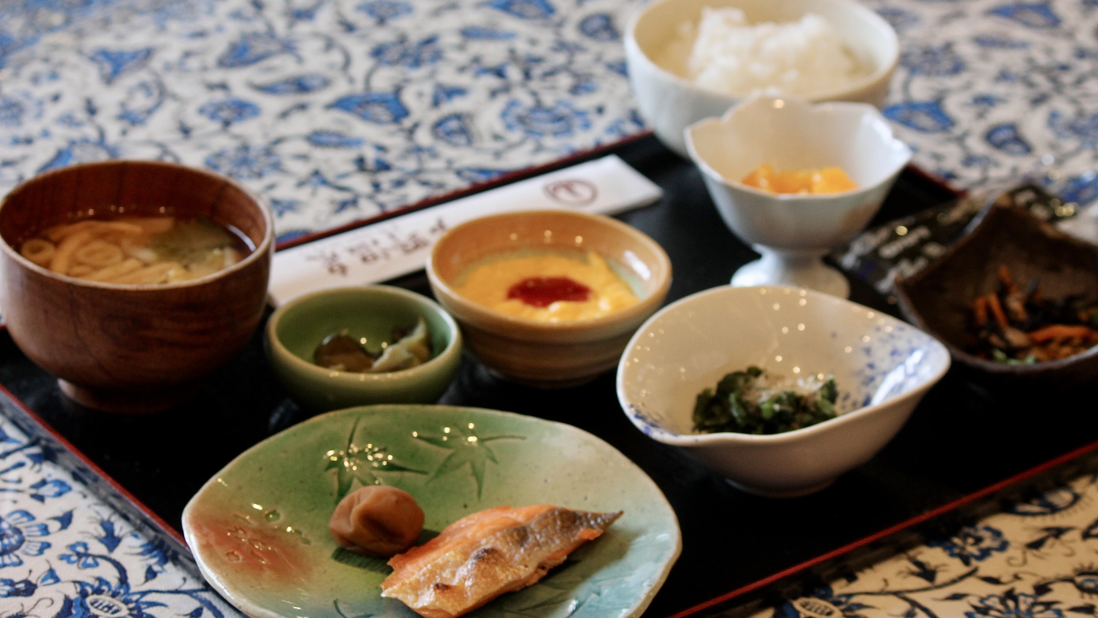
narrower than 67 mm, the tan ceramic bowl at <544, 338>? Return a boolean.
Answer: False
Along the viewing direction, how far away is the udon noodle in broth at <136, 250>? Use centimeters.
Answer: 63.7 cm.
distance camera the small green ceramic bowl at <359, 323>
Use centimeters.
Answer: 67.3 cm.
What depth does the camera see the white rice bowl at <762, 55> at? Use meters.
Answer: 0.819 m.
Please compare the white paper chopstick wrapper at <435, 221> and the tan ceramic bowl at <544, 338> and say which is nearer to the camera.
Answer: The tan ceramic bowl.
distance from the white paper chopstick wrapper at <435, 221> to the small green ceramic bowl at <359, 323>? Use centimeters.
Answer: 10.3 cm.
